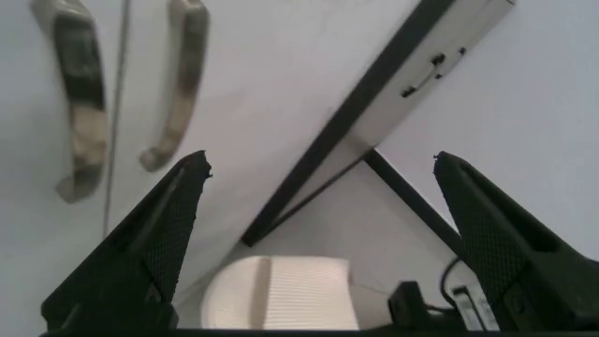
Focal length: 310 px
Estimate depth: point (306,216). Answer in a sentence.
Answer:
Point (306,216) appears at a camera distance of 111.2cm.
